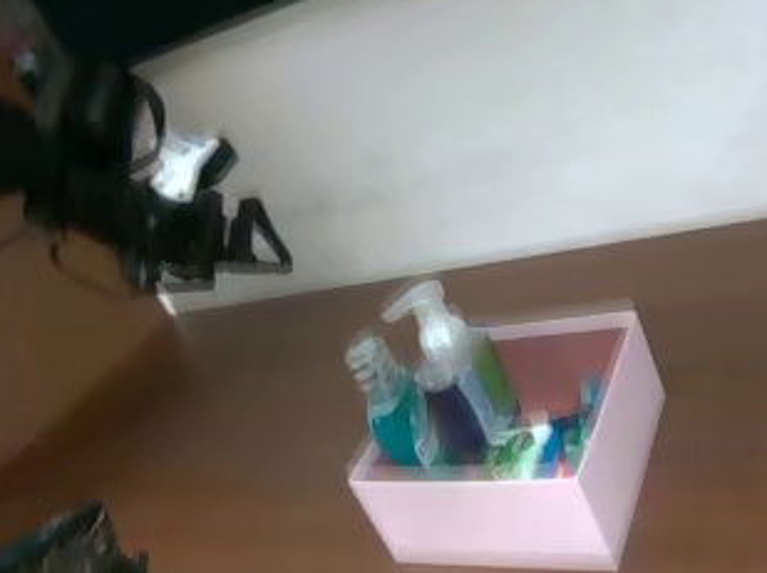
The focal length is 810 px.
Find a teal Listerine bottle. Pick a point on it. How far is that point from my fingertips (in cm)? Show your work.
Where the fingertips would meet: at (502, 544), depth ≈ 9.5 cm
Teal Listerine bottle: at (398, 413), depth ≈ 60.4 cm
Forward = object depth - fingertip depth = 60.4 - 9.5 = 50.9 cm
Right of the fingertips ≈ -7.9 cm
Down from the fingertips ≈ 8.9 cm
Straight-line distance = √(forward² + right² + down²) = √(50.9² + (-7.9)² + 8.9²) = 52.3 cm
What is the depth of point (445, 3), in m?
0.915
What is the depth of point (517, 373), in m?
0.755
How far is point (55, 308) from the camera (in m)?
1.177
